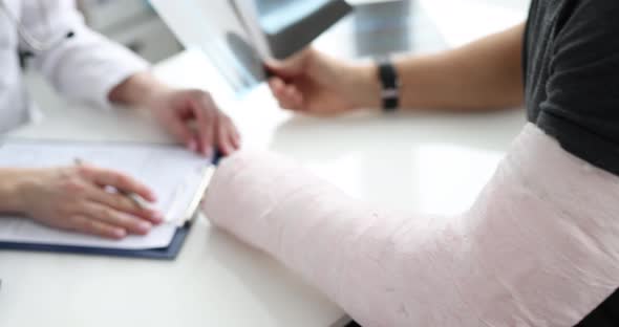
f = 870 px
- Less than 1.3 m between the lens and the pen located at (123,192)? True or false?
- True.
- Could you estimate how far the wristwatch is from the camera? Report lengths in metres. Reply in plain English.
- Maybe 1.042 m.
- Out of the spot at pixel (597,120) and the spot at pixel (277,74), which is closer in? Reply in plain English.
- Should be the spot at pixel (597,120).
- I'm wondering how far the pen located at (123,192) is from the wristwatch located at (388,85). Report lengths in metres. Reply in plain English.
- 0.342 m
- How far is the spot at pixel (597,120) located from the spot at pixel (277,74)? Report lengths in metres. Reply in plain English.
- ~0.504 m
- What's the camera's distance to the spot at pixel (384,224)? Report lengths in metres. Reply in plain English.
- Maybe 0.793 m.
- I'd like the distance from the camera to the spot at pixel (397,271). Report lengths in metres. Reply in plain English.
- About 0.760 m.
